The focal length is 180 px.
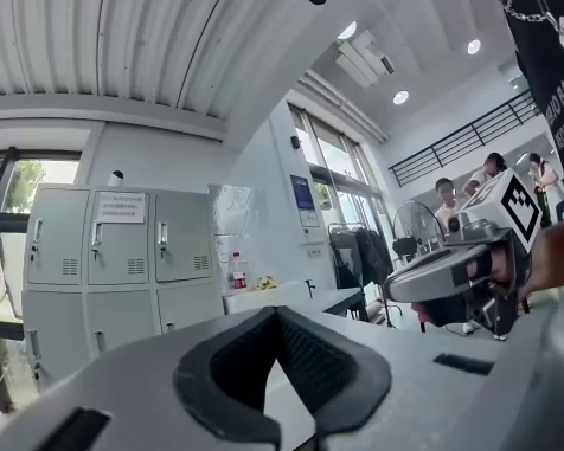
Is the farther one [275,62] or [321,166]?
[321,166]

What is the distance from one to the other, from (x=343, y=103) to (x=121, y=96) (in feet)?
16.259

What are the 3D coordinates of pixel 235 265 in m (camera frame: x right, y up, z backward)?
(-0.253, -0.221, -0.939)

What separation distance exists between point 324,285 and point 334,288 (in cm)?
17.8

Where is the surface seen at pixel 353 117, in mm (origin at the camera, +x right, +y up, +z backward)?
(2170, 3189, -4652)

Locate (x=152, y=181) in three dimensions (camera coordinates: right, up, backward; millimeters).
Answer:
(-1005, 338, -1167)

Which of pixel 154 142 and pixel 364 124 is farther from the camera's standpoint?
pixel 364 124

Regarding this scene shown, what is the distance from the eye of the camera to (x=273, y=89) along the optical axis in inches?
48.03

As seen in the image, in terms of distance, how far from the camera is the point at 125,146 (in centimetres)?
108.2

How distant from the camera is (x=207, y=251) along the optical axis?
84.2 cm

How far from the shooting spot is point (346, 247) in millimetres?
2086

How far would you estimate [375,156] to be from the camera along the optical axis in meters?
5.158

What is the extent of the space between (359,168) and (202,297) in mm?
5098

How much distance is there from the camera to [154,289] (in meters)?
0.640

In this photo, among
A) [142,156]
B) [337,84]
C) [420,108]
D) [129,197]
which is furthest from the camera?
[420,108]

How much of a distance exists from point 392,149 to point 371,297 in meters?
5.267

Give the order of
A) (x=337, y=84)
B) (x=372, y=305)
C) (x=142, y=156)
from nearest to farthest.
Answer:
(x=142, y=156), (x=372, y=305), (x=337, y=84)

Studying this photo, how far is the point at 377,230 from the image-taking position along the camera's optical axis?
392.5 cm

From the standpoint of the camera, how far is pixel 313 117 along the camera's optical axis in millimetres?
4143

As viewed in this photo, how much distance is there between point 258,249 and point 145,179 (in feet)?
3.405

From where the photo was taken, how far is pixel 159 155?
49.40 inches

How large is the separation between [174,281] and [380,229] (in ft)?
14.580

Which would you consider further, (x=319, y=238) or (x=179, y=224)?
(x=319, y=238)
